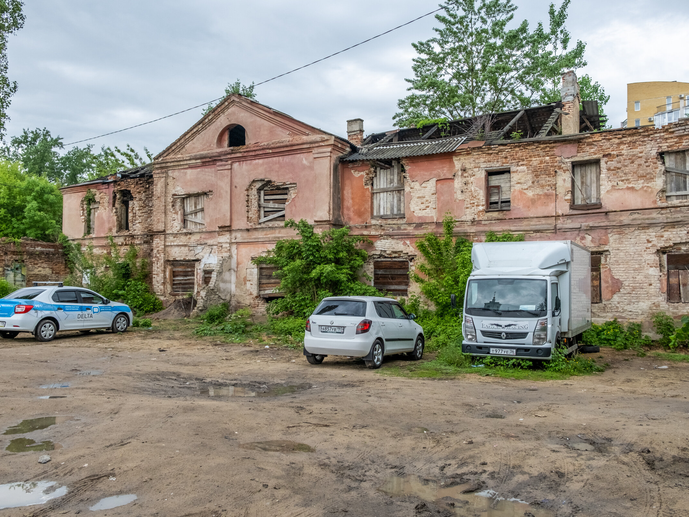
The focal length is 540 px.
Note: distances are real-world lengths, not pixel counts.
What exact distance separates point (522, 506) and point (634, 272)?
13.8m

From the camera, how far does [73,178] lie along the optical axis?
56.9m

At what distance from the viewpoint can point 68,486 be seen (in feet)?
14.5

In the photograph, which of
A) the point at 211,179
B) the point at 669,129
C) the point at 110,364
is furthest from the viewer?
the point at 211,179

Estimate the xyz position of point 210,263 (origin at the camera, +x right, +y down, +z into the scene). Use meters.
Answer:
(-5.67, 0.21, 22.56)

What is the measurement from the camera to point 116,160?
4007 centimetres

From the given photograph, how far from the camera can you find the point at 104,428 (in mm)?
6143

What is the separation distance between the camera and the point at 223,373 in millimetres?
11144

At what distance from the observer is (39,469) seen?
15.8 feet

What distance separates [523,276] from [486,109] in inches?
876

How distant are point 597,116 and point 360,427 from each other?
20.8 metres

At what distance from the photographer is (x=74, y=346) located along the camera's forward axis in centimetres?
1405

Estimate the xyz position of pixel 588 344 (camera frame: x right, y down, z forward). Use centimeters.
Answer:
(687, 244, 1531)

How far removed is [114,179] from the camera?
26.0 metres

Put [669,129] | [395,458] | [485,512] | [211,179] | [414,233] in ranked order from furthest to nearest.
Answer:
1. [211,179]
2. [414,233]
3. [669,129]
4. [395,458]
5. [485,512]

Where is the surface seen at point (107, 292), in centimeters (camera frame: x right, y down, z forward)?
(-1072, 154, 2409)

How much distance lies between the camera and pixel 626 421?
7.00m

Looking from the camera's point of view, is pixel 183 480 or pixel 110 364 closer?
pixel 183 480

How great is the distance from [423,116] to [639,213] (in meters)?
18.9

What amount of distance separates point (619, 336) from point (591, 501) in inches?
499

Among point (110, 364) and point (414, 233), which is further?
point (414, 233)

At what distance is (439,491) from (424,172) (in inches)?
615

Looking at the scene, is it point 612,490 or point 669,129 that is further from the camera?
point 669,129
